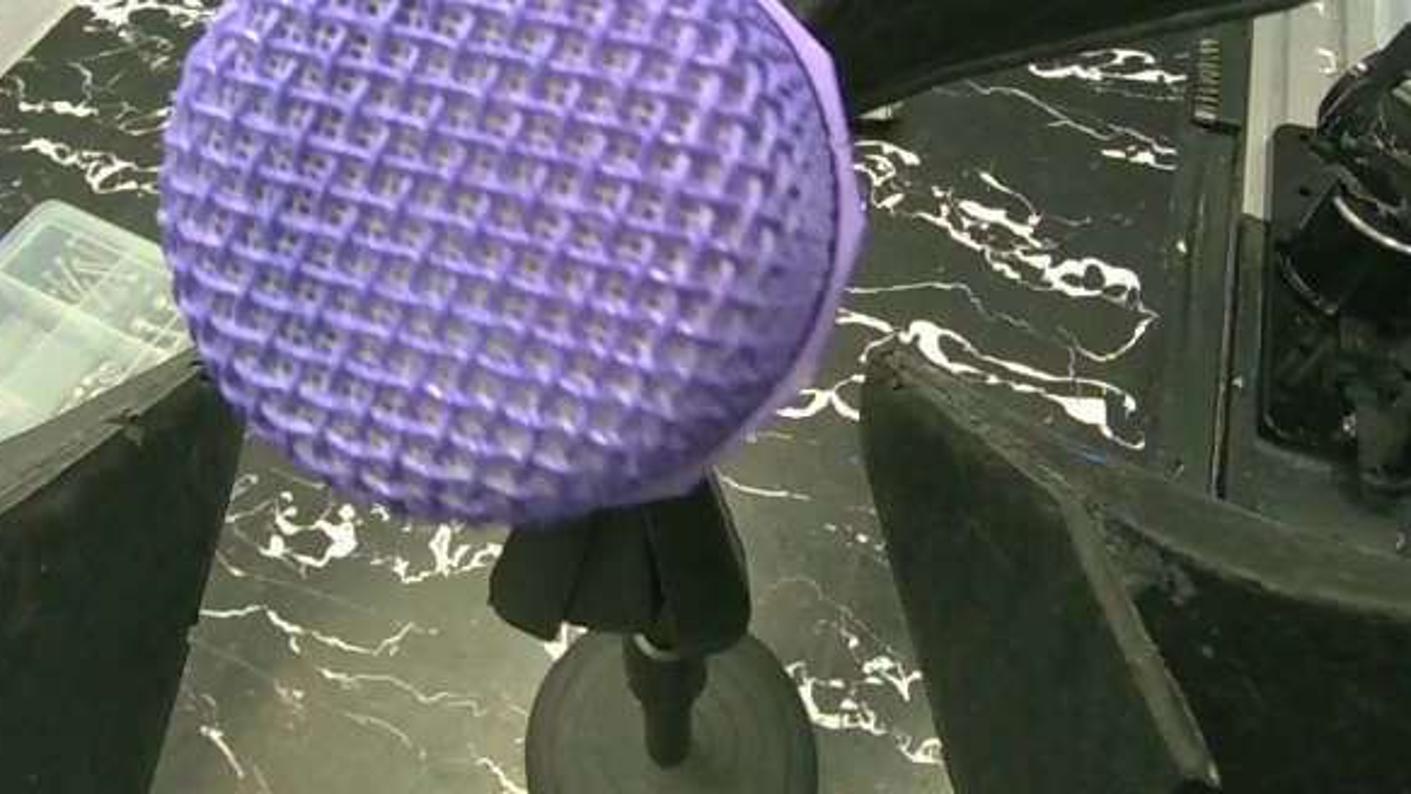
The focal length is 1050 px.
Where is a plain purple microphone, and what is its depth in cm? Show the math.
Pixel: (509, 209)
Edge pixels: (175, 95), (834, 315)
Size in the image = sqrt((834 - 175)**2 + (315 - 95)**2) = 695 px
Actual size ~ 4.5 cm
Distance = focal length * actual size / size in the image = 1050 * 4.5 / 695 = 6.8 cm
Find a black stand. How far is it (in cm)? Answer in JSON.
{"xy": [630, 572], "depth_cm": 15.8}
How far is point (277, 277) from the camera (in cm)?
6.2
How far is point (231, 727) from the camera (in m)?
0.42
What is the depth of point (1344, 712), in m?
0.06
